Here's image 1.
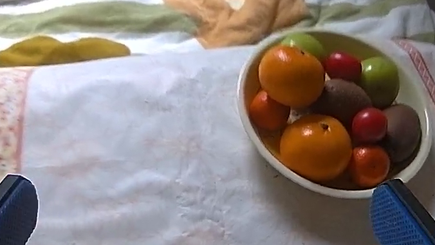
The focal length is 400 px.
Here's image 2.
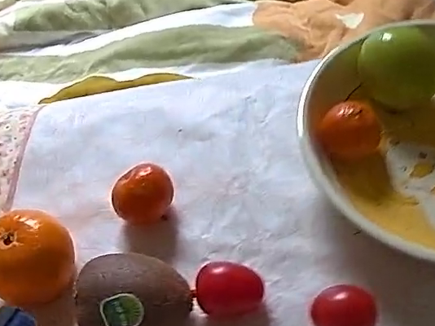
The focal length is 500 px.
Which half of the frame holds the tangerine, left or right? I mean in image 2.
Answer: Left.
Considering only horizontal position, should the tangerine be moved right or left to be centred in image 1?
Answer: Left.
